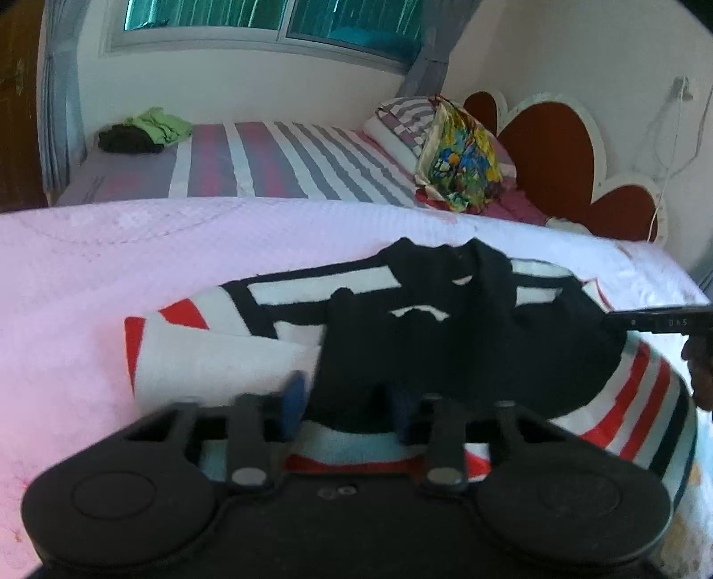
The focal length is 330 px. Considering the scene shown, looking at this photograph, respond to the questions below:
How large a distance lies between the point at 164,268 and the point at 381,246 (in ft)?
0.51

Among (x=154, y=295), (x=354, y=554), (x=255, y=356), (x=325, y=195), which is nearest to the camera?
(x=354, y=554)

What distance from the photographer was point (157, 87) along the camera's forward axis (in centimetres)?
99.6

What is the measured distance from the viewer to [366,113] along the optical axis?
149.3 cm

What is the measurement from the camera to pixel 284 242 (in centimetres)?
22.2

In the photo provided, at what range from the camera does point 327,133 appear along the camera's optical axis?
1.37m

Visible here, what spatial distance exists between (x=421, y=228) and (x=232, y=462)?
267 mm

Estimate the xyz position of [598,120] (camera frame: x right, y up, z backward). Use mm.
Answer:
(1080, 795, -961)

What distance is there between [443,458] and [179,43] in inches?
62.99

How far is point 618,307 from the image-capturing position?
12.38 inches

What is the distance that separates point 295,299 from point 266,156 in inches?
39.60

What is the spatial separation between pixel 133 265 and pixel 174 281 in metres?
0.03

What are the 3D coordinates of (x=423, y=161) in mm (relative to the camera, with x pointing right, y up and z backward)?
(281, 548, -1174)

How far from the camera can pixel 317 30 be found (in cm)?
114.9

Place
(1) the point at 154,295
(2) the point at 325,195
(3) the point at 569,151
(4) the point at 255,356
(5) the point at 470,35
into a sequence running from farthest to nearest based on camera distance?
(5) the point at 470,35 > (3) the point at 569,151 > (2) the point at 325,195 > (1) the point at 154,295 > (4) the point at 255,356

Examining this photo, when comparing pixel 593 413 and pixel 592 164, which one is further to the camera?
pixel 592 164

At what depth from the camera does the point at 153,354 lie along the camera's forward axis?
0.392ft

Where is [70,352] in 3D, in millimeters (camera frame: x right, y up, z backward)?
(-131, -23, -112)

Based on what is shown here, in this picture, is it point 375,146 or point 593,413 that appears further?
point 375,146

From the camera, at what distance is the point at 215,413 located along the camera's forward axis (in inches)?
3.40

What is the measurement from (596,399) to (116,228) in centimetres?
36.4

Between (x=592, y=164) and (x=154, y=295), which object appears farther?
(x=592, y=164)

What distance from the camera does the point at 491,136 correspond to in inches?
47.13
